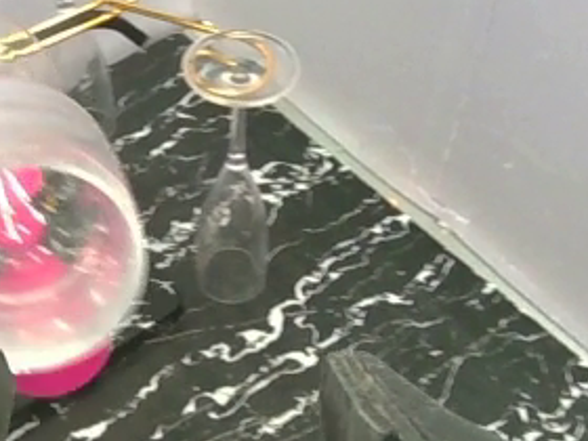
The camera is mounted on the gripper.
(1) What depth does the camera see pixel (292, 7) at?
Solution: 0.85 m from the camera.
(2) How far is pixel (391, 158) away from pixel (169, 322)?
Solution: Roughly 0.28 m.
(3) Tell me the distance between the camera and pixel (425, 343).
Solution: About 0.70 m from the camera.
(4) Which sits further from the lens, pixel (530, 28) or pixel (238, 61)?
Solution: Pixel (530, 28) is deeper.
(5) How far does pixel (574, 3) lie from the point of view of this shot?
Solution: Depth: 0.60 m.
(6) Out of pixel (391, 158) and pixel (169, 322), which is closer in?
Solution: It looks like pixel (169, 322) is nearer.
